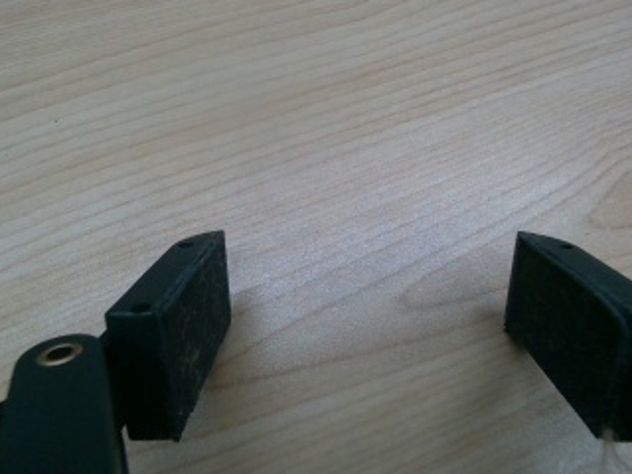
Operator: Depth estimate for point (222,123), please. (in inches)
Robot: 5.5 inches
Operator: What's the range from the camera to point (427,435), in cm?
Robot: 9.4 centimetres
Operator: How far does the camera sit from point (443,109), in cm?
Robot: 14.1 centimetres
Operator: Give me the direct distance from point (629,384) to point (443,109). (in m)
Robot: 0.102 metres
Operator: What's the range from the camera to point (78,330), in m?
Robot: 0.109 metres
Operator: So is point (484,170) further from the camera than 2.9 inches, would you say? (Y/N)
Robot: Y
